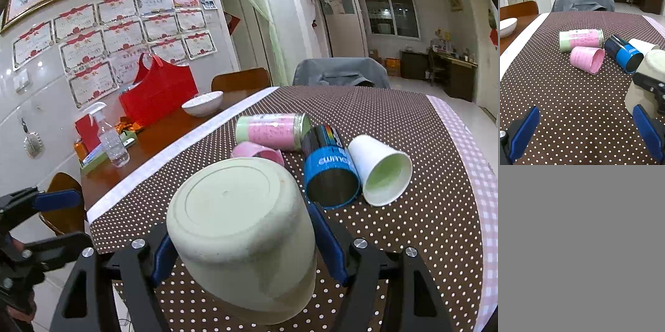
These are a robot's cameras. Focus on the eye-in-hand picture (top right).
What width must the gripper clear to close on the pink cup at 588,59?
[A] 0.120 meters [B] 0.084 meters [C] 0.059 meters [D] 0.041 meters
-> [C]
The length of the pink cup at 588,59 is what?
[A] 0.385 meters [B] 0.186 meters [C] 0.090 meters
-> [C]
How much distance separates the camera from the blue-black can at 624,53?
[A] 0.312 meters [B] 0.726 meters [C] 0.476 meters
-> [A]
